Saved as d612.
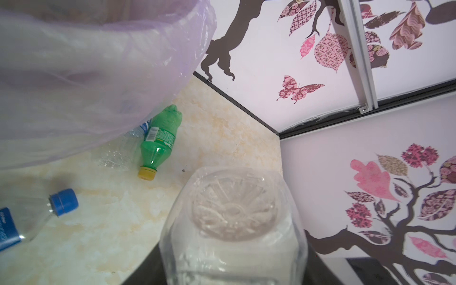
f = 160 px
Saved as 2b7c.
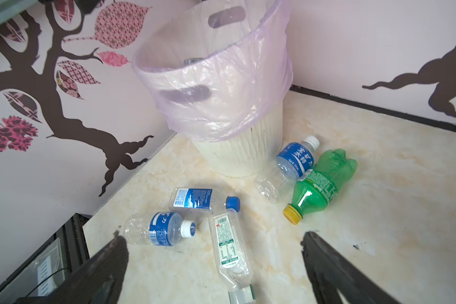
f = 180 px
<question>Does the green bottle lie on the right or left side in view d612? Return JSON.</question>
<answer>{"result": "left"}</answer>
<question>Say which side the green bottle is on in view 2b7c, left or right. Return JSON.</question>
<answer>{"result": "right"}</answer>
